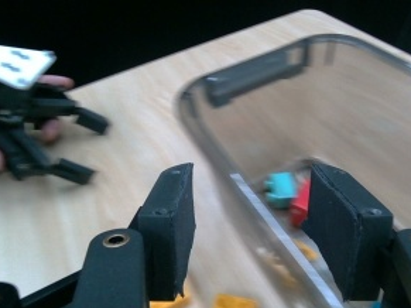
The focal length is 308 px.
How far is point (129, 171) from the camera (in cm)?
34.6
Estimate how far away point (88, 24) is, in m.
0.856
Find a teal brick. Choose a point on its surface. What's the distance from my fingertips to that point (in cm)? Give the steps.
Where the fingertips would meet: at (250, 187), depth ≈ 11.2 cm
Teal brick: at (281, 187), depth ≈ 29.1 cm
Ahead = object depth - fingertip depth = 29.1 - 11.2 = 17.9 cm
Right of the fingertips ≈ 4.3 cm
Down from the fingertips ≈ 1.0 cm
Total distance = √(ahead² + right² + down²) = √(17.9² + 4.3² + 1.0²) = 18.4 cm
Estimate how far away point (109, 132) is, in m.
0.394
